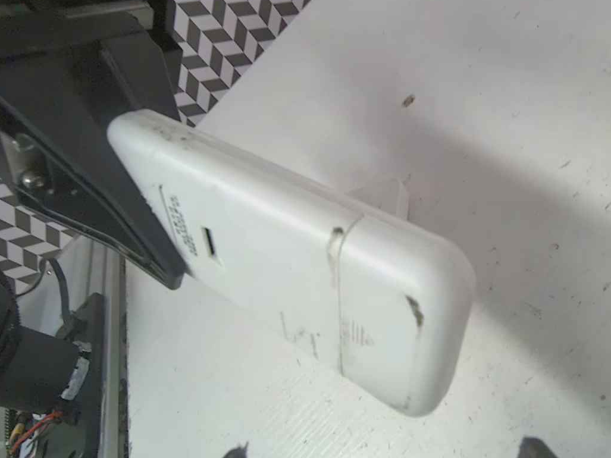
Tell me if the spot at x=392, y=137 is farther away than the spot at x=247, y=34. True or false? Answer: False
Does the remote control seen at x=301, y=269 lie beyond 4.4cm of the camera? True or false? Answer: True
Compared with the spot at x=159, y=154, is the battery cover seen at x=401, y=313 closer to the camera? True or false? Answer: True
